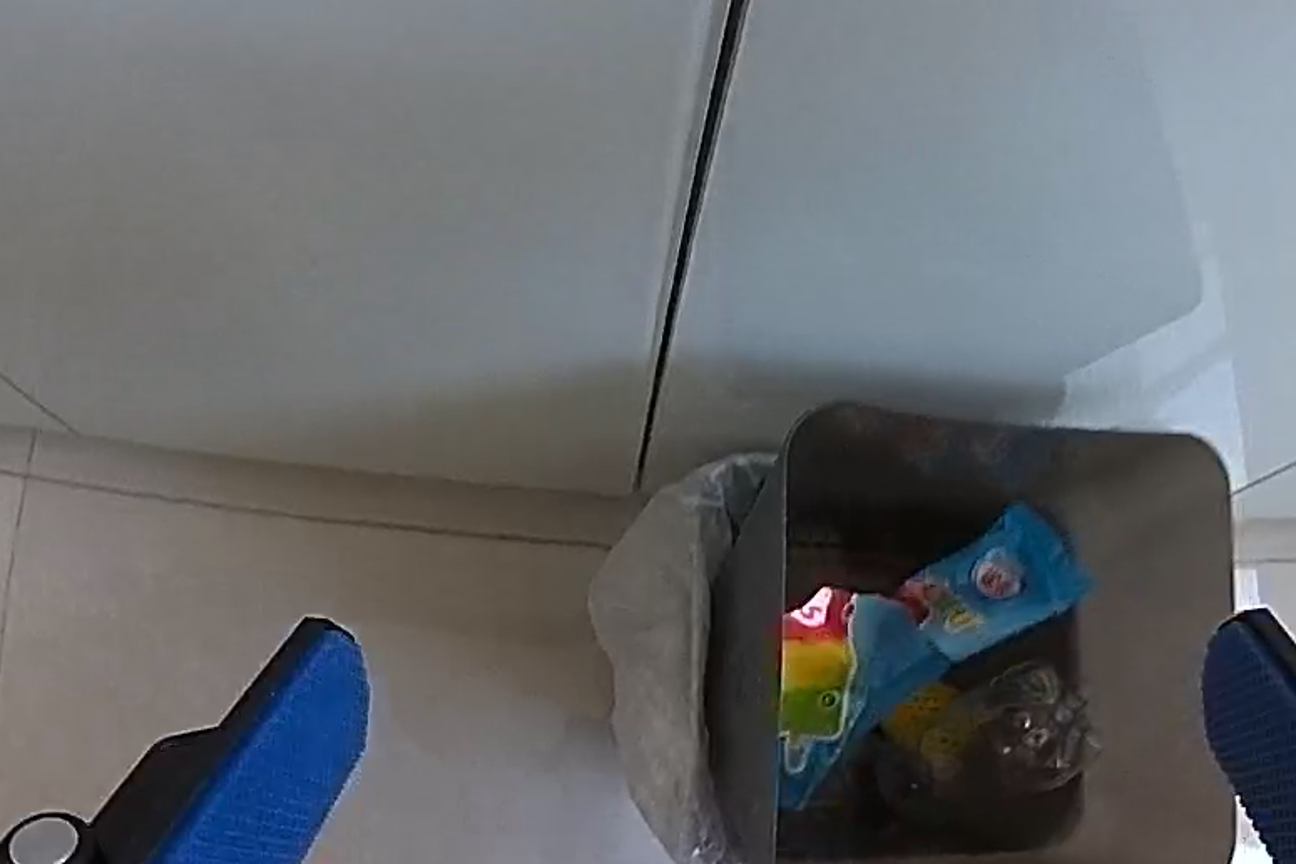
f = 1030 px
### What size is the blue rainbow snack wrapper at pixel (1017, 575) along its longest edge, in centimeters? Tell me briefly.
It's 8.2 cm long.

### To pick up the blue rainbow snack wrapper at pixel (1017, 575), how wide is it across, in centimeters? Tell me briefly.
That'd be about 5.0 cm.

### Depth to the blue rainbow snack wrapper at pixel (1017, 575), please. [centimeters] Tell me briefly.
Roughly 47.6 cm.

